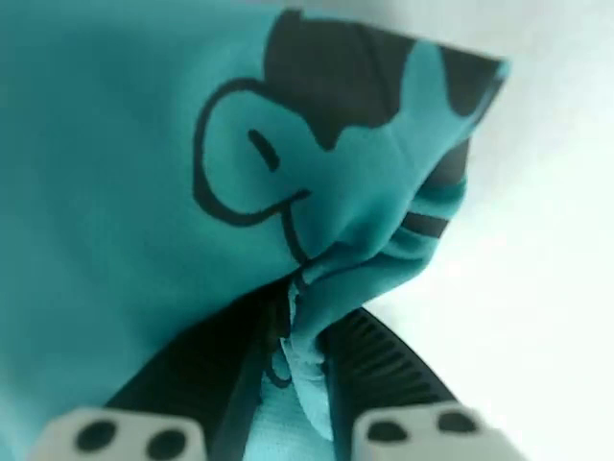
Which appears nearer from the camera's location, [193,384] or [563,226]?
[193,384]

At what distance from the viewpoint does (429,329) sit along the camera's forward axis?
0.416ft

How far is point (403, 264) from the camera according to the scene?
0.11 metres

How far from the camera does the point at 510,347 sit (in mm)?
126

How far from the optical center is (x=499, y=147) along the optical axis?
0.335 ft

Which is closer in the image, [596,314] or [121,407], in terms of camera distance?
[121,407]

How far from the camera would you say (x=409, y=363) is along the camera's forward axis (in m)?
0.10

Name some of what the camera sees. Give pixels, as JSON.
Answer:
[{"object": "teal shirt", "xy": [191, 163]}]

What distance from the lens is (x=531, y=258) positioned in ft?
0.37

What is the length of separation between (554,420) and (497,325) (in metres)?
0.04

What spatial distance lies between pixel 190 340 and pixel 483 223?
7.8 cm

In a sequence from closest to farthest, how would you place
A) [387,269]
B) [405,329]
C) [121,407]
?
[121,407]
[387,269]
[405,329]

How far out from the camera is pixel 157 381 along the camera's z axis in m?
0.09

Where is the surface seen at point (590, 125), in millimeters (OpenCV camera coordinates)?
(62, -24, 99)

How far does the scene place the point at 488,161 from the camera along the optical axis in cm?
10.4

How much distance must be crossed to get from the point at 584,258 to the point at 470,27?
0.07m

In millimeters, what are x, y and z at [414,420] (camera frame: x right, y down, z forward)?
(18, 34, 77)

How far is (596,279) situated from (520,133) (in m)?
0.05
